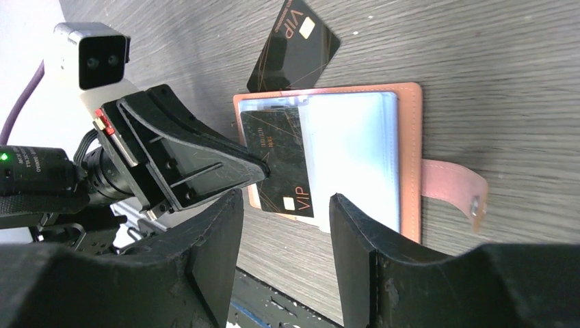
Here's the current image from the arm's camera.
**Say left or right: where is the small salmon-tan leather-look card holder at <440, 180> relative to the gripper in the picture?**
right

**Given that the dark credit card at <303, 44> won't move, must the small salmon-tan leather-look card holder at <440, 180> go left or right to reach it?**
left

